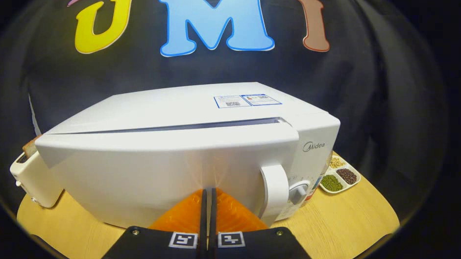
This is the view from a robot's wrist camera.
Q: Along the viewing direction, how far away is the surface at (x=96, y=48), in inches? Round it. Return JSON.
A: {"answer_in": 13}
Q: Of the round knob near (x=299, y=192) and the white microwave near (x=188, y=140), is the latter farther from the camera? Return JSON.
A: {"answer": false}
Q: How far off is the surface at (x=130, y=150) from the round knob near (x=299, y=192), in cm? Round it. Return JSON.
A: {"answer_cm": 20}
